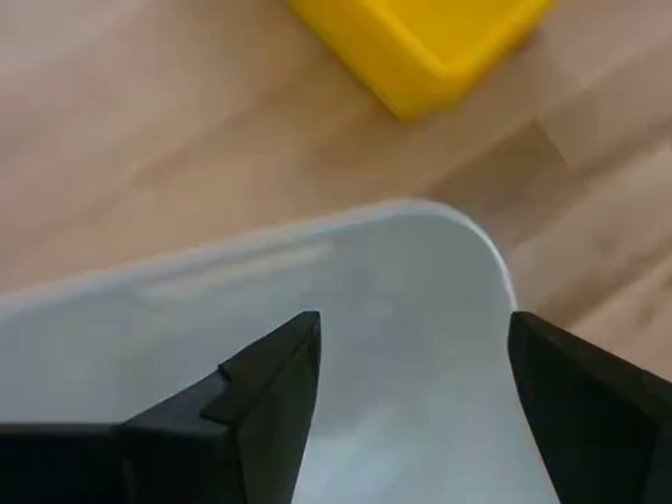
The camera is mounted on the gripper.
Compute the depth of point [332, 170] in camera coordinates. It's about 20.1 cm away.
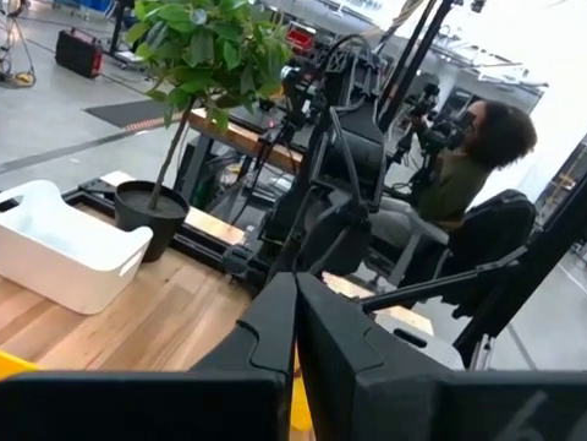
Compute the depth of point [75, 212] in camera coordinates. It's about 57.6 cm away.
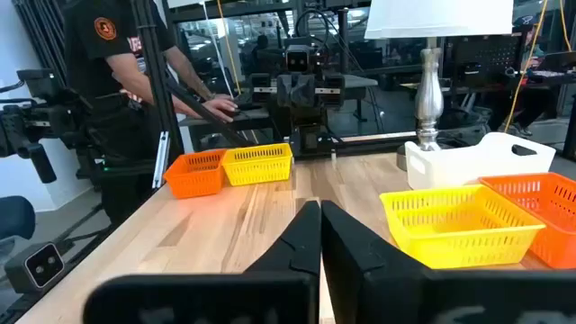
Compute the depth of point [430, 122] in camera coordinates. It's about 62.3 cm away.
